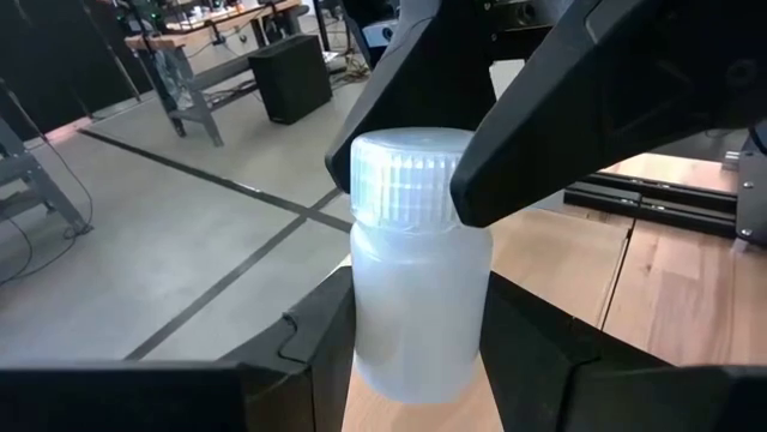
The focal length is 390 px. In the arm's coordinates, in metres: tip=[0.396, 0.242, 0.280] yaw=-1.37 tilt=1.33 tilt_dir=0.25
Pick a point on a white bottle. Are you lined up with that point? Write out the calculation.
White bottle: pixel (420, 253)
Going straight down, the gripper lands at: (421, 287)
Gap right in the image: about 0.001 m
Gap up in the image: about -0.015 m, ignoring height (the point only appears above the landing spot because of the viewpoint)
Image right, in the arm's axes = (cos(yaw), sin(yaw)) = (cos(-1.37), sin(-1.37)) = (0.199, -0.980)
Image up, in the arm's axes = (-sin(yaw), cos(yaw)) = (0.980, 0.199)
Move = gap right * image right + gap up * image up = 0.001 * (0.199, -0.980) + (-0.015) * (0.980, 0.199) = (-0.015, -0.004) m
Goal = tip + move = (0.396, 0.242) + (-0.015, -0.004) = (0.381, 0.238) m
Distance to move = sqrt((-0.015)^2 + (-0.004)^2) = 0.016 m
Lined up (within 0.02 m)? 0.016 < 0.02, so yes
